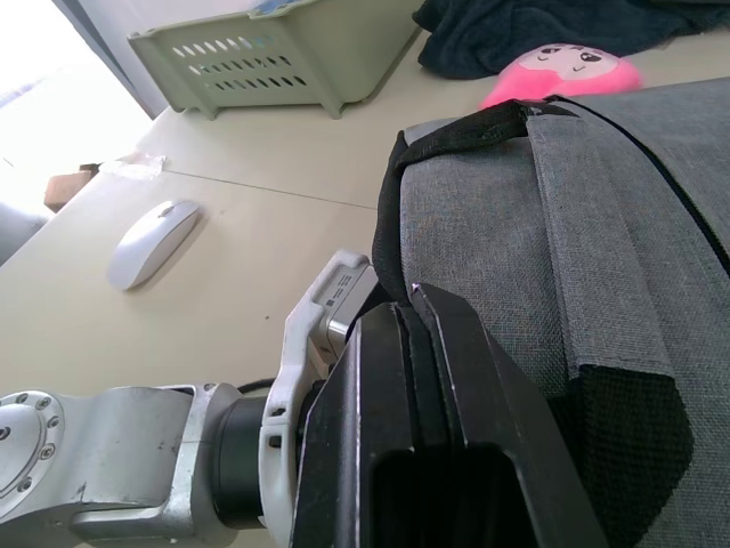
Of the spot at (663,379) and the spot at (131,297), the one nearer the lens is the spot at (663,379).
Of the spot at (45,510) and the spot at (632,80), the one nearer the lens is the spot at (45,510).
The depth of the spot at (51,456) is 148 mm.
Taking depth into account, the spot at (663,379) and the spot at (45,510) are 176 mm apart.
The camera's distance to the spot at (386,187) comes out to 158 mm.
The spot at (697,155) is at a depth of 143 mm.
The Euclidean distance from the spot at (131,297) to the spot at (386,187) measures 329 mm.
